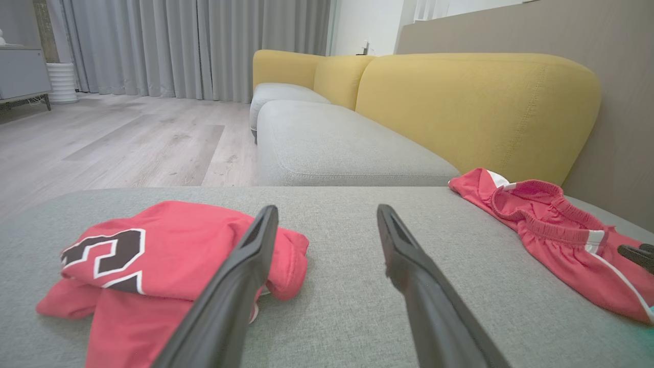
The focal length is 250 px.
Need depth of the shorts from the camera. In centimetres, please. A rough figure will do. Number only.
28
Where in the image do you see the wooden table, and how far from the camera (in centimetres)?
no wooden table visible
